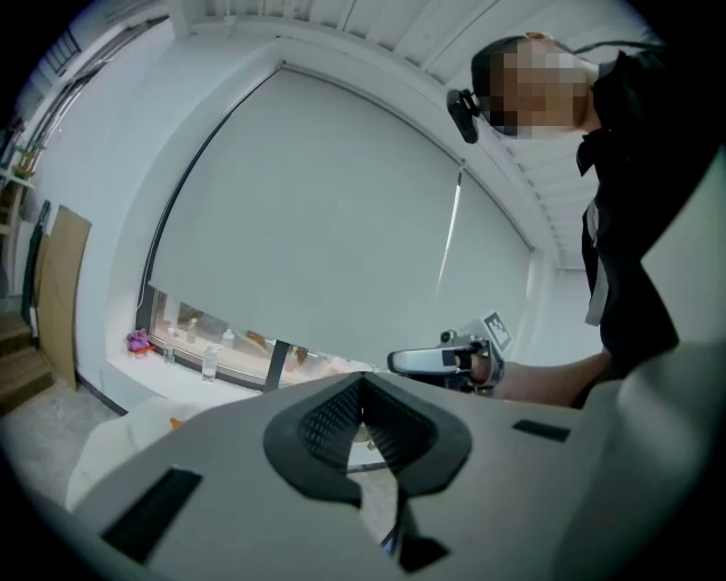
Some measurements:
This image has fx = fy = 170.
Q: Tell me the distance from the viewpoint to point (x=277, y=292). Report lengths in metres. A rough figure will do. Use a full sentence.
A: The camera sees point (x=277, y=292) at a depth of 0.82 m.
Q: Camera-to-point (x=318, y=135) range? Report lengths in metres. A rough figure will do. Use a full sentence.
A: Seen from the camera, point (x=318, y=135) lies at a depth of 0.83 m.
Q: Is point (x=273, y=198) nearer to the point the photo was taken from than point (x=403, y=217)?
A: Yes
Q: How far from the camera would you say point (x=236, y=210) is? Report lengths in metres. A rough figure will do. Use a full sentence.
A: Point (x=236, y=210) is at a depth of 0.73 m.
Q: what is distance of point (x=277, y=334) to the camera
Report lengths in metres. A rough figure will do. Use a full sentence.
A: Relative to the camera, point (x=277, y=334) sits at a depth of 0.83 m.
